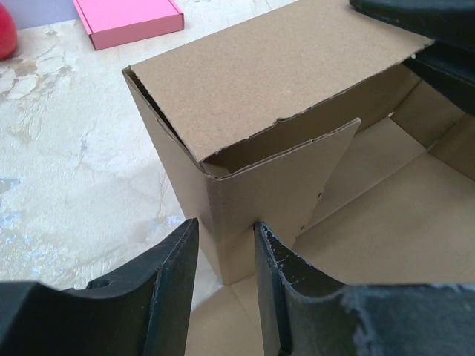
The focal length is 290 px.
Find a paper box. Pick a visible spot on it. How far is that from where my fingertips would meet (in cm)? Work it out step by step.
Where the fingertips would meet: pixel (226, 228), depth ≈ 14.8 cm
Paper box: pixel (114, 22), depth ≈ 37.6 cm
Forward = object depth - fingertip depth = 37.6 - 14.8 = 22.8 cm
Right of the fingertips ≈ -16.0 cm
Down from the fingertips ≈ -23.2 cm
Straight-line distance = √(forward² + right² + down²) = √(22.8² + (-16.0)² + (-23.2)²) = 36.3 cm
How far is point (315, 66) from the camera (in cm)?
11.3
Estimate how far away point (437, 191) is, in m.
0.275
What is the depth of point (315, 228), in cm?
26.0
